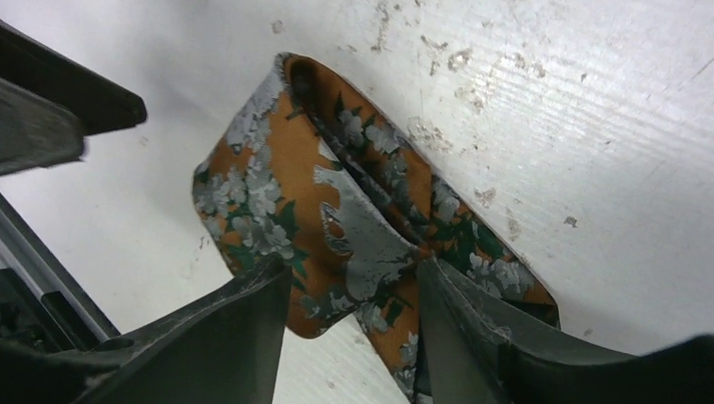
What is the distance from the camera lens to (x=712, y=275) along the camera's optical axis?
0.451 feet

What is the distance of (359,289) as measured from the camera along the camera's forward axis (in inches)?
6.39

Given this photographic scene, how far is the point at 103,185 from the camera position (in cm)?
31.4

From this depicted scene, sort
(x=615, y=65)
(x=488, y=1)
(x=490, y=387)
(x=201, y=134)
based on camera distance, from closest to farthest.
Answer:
(x=490, y=387)
(x=615, y=65)
(x=488, y=1)
(x=201, y=134)

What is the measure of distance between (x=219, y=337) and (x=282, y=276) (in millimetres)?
63

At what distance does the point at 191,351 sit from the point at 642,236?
147 millimetres

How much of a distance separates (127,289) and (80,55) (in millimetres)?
175

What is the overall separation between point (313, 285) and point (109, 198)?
22.1 centimetres

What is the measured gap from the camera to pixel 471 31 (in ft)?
0.569

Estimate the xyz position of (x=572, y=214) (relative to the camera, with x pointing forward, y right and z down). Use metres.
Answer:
(0.158, 0.079, 0.004)

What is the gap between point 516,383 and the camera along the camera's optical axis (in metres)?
0.060

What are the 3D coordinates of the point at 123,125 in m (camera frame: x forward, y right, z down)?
(0.205, -0.110, -0.036)

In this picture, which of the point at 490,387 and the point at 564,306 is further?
the point at 564,306

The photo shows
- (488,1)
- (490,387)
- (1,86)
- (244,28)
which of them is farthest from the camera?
(244,28)

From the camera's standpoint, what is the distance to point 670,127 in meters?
0.141

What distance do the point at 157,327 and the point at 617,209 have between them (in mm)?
147

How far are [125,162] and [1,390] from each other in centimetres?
29.4

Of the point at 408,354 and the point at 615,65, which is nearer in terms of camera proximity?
the point at 615,65

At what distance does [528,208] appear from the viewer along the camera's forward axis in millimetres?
166

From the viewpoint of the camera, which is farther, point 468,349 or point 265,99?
point 265,99

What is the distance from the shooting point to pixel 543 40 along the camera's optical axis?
160mm

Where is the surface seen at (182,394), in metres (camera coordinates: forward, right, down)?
(0.065, -0.026, 0.029)

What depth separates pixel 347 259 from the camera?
0.519 ft
